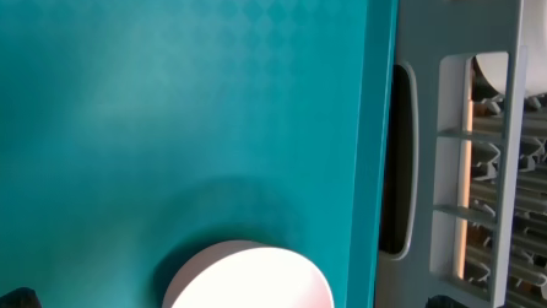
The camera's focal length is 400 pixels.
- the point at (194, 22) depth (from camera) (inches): 10
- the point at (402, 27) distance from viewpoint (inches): 12
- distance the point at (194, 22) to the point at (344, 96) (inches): 5
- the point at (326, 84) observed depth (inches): 12
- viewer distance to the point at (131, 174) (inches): 10
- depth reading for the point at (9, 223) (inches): 8
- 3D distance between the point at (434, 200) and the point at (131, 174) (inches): 8
